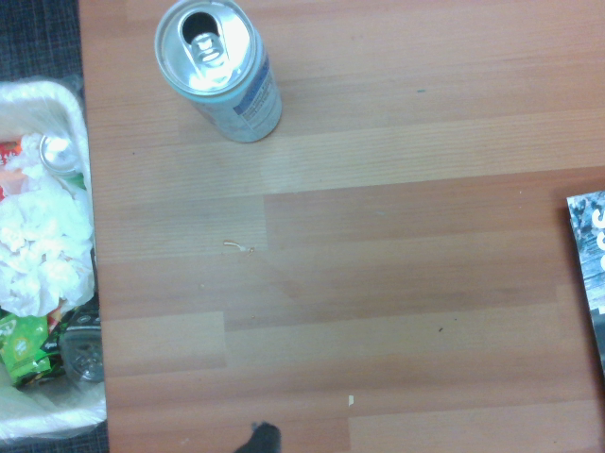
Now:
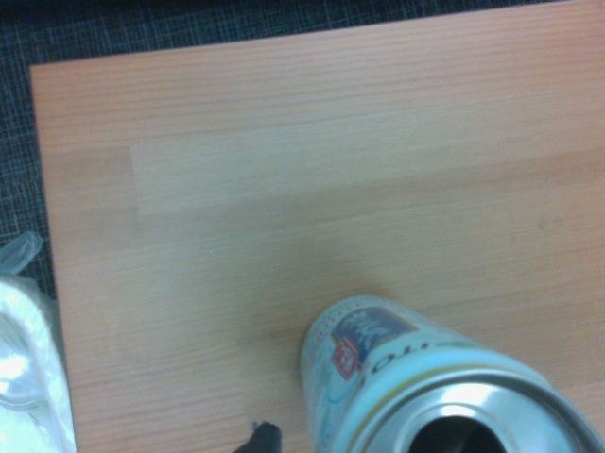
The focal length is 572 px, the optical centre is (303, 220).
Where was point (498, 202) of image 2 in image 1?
[322, 25]
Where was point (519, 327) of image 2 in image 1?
[329, 97]
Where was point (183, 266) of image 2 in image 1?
[144, 50]
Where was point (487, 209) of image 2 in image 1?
[316, 29]
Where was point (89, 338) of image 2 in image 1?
[93, 85]
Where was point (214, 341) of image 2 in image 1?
[159, 92]
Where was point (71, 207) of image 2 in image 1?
[87, 14]
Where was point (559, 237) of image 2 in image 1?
[356, 47]
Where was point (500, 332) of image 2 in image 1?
[317, 98]
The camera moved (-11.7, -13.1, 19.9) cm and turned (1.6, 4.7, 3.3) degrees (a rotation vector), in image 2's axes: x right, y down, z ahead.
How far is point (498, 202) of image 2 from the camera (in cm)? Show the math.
Match in image 1: (322, 25)
Lens distortion: small
Corrected for the turn = (322, 25) rotated by (-1.6, -4.7, -3.3) degrees = (264, 43)
Parallax in x = 264 - 498 = -234 px
Pixels from centre = 264 - 303 = -39 px
Depth = (focal length * move right - pixels from centre * move ahead) / parallax = (572 * (-11.7) - (-39) * 19.9) / (-234) = (-6692.4 - (-776.1)) / (-234) = -5916.3 / (-234) = 25.3 cm
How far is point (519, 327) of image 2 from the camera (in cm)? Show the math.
Match in image 1: (329, 97)
Lens distortion: small
Corrected for the turn = (329, 97) rotated by (-1.6, -4.7, -3.3) degrees = (275, 114)
Parallax in x = 275 - 519 = -244 px
Pixels from centre = 275 - 303 = -28 px
Depth = (focal length * move right - pixels from centre * move ahead) / parallax = (572 * (-11.7) - (-28) * 19.9) / (-244) = (-6692.4 - (-557.2)) / (-244) = -6135.2 / (-244) = 25.1 cm
